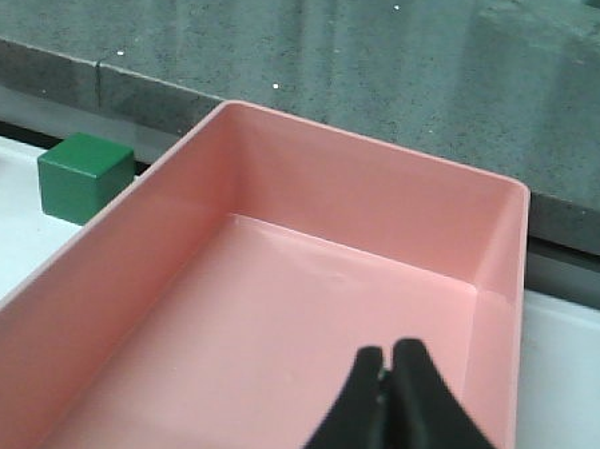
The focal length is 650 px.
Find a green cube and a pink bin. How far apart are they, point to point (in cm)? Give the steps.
Green cube: at (86, 169), depth: about 48.0 cm
Pink bin: at (171, 356), depth: about 41.5 cm
Gap in the image plane: about 14.9 cm
Depth gap = 48.0 - 41.5 = 6.5 cm
Distance = sqrt(gap in the image plane^2 + depth gap^2) = sqrt(14.9^2 + 6.5^2) = 16.3 cm
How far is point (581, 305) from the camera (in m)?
0.553
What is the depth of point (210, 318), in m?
0.448
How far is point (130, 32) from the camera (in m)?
0.578
